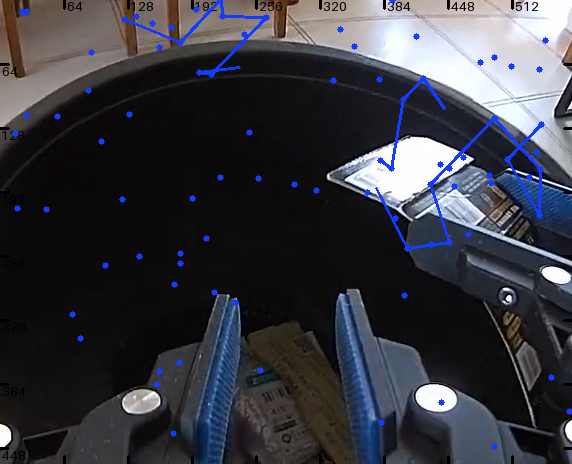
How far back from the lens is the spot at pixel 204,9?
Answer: 1.723 metres
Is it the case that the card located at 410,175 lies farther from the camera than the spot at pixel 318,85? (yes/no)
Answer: no
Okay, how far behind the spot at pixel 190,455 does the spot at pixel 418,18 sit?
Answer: 1.900 metres
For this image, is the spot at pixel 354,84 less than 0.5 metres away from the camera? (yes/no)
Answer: yes
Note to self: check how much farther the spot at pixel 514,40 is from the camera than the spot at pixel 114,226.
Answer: 1.800 metres
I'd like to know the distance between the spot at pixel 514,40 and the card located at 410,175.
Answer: 2.288 metres
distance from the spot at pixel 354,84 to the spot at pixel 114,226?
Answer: 0.137 metres
